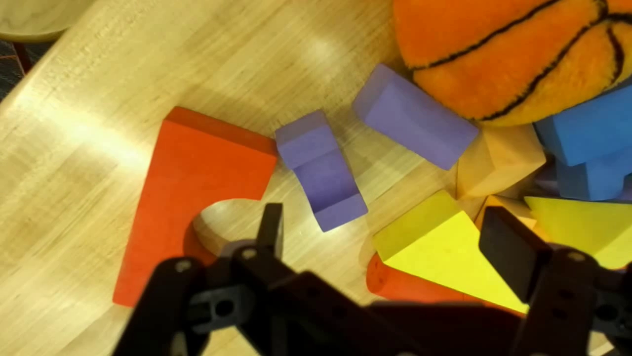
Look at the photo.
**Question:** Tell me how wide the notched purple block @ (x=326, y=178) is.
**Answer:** Around 36 millimetres across.

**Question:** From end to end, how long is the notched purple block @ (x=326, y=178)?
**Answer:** Best guess, 81 millimetres.

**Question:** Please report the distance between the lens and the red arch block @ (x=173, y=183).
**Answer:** 236 millimetres, roughly.

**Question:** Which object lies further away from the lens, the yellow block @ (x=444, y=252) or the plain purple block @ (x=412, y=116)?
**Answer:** The yellow block is more distant.

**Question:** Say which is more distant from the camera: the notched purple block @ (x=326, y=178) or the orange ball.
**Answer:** The notched purple block.

